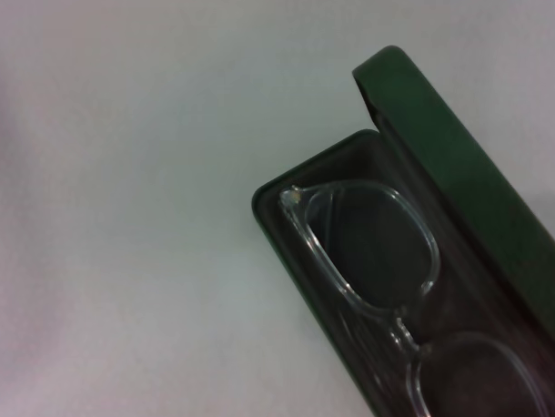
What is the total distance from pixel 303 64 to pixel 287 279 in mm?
107

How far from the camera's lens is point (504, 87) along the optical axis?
265mm

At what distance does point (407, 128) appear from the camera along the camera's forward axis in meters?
0.163

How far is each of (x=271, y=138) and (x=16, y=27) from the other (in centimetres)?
14.0

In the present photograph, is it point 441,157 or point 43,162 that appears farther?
point 43,162

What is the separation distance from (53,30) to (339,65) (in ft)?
0.468

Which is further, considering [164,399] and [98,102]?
[98,102]

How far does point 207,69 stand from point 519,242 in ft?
0.566

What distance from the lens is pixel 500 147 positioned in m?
0.255

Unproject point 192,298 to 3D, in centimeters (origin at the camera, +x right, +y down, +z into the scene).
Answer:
(-3.6, 3.8, 23.3)

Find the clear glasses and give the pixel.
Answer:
[371,240]

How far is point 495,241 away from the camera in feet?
0.503

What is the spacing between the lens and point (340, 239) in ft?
0.721

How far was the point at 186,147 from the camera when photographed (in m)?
0.255

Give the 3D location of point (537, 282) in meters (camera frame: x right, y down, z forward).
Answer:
(0.070, 0.020, 0.149)

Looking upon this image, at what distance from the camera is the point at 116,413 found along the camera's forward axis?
0.218 meters

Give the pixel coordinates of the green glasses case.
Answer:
[458, 164]

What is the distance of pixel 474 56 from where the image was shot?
271mm
